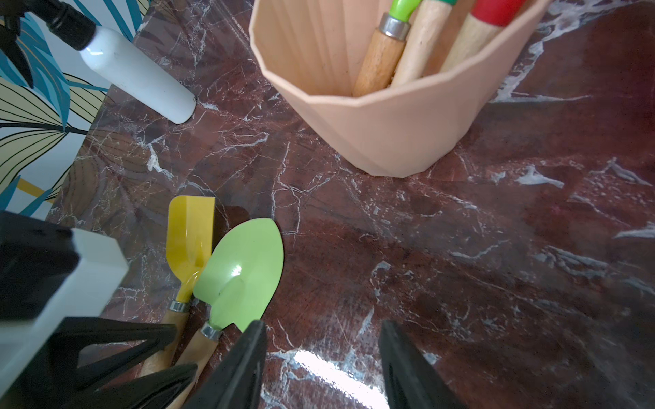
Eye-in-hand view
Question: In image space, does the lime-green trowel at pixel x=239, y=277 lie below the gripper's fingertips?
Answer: No.

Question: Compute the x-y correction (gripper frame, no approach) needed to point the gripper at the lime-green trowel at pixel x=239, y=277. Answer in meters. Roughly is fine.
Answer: Shift 0.08 m to the left and 0.08 m down.

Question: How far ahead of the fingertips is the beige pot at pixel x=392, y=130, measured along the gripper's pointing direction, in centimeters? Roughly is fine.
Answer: About 5 cm, forward only.

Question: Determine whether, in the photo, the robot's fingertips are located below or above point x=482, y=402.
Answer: In the photo, the robot's fingertips are above point x=482, y=402.

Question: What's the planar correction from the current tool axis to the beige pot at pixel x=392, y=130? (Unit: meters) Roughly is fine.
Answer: Aligning the claw with the beige pot at pixel x=392, y=130 in the tool frame takes 0.03 m to the right and 0.07 m up.

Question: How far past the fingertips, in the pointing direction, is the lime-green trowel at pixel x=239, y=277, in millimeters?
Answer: 108 mm ahead.

